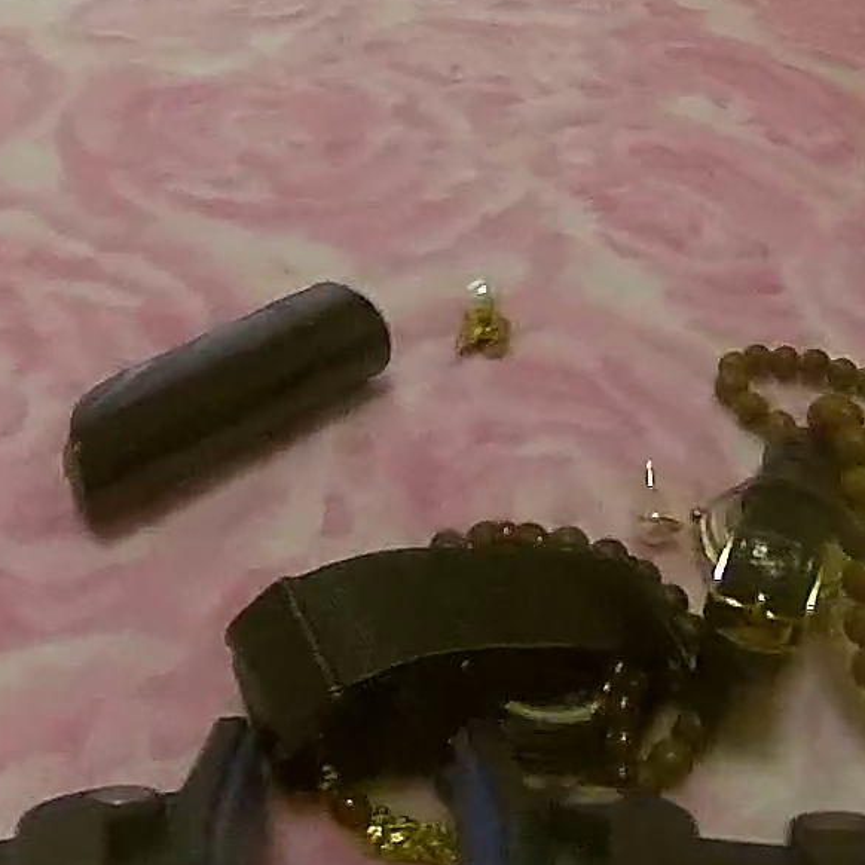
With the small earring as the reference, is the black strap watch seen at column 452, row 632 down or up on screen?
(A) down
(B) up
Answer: (A)
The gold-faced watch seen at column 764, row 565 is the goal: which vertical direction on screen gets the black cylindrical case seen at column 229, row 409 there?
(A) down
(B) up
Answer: (A)
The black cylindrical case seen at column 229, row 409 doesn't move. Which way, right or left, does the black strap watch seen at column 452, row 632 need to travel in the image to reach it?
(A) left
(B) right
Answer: (A)
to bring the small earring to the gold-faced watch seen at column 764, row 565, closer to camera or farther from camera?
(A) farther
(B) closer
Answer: (B)
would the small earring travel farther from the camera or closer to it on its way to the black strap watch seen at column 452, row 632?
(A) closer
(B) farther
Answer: (A)
